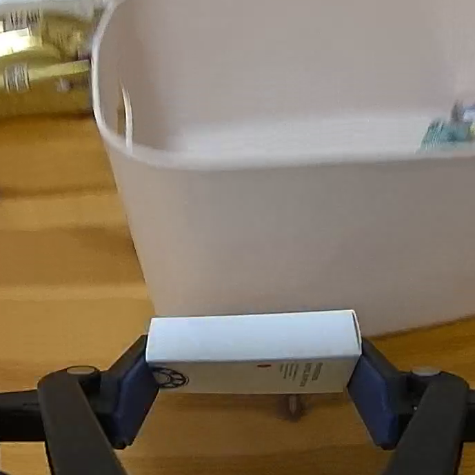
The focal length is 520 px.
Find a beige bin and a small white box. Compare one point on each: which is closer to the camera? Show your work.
Beige bin: pixel (392, 244), depth ≈ 17.4 cm
Small white box: pixel (250, 352), depth ≈ 12.6 cm
Depths: 12.6 < 17.4
Closer to the camera: small white box
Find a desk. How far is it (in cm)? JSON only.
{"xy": [13, 257], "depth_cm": 27.4}
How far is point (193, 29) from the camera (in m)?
0.30
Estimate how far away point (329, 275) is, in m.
0.18
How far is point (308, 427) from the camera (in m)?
0.20
